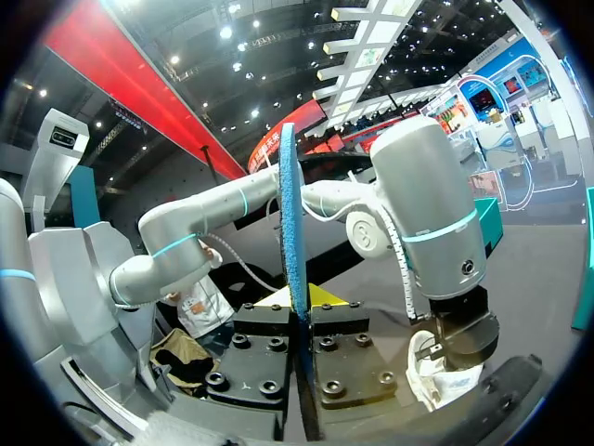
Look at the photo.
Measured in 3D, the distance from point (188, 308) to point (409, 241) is 1.333 m.
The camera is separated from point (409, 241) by 0.175 m.
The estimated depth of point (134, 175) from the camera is 4.834 m.
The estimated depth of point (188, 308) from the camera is 1.038 m.
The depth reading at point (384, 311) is 0.524 m.
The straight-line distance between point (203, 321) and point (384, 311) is 1.101 m.
